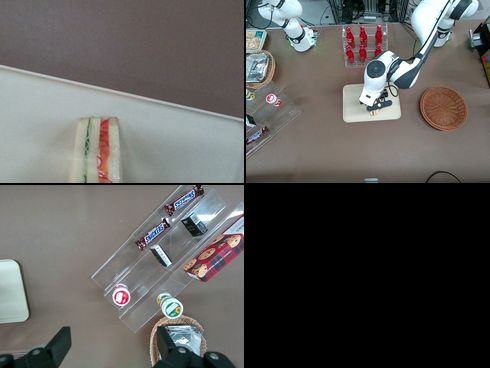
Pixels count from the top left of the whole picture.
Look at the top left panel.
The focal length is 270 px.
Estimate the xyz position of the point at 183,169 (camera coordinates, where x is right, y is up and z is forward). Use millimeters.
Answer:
(79, -100, 349)

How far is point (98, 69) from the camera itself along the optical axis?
334 millimetres

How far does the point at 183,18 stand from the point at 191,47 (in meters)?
0.036

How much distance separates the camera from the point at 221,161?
35.4 centimetres

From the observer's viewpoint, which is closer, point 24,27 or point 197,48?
point 24,27

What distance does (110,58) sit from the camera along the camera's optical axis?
1.099 ft

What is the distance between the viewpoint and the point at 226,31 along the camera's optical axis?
34.7 cm

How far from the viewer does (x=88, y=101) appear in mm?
333

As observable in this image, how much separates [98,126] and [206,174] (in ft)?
0.506

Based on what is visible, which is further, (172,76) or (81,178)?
(172,76)

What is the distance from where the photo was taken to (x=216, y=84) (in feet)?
1.146

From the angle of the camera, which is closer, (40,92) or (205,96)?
(40,92)

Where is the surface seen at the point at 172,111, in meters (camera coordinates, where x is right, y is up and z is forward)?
(0.063, -0.026, 0.344)

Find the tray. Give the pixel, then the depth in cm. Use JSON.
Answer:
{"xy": [4, 124], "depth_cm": 32.4}

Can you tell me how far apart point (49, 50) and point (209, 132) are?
0.224m

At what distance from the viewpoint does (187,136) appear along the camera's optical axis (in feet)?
1.139

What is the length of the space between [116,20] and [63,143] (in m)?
0.163

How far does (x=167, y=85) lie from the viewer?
34.3 centimetres
